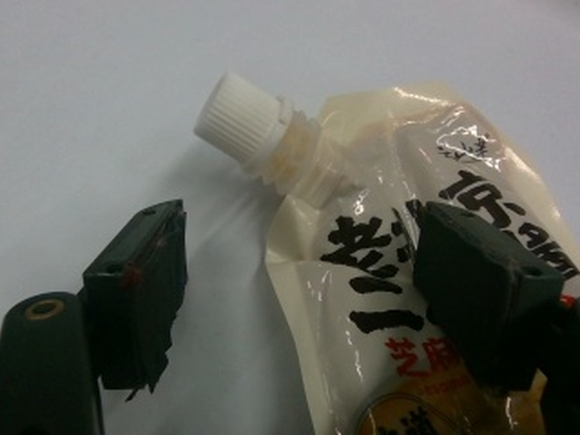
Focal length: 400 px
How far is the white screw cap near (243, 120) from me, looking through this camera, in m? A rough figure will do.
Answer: Its depth is about 0.09 m.
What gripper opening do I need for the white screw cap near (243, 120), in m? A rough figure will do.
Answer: My estimate is 0.02 m.
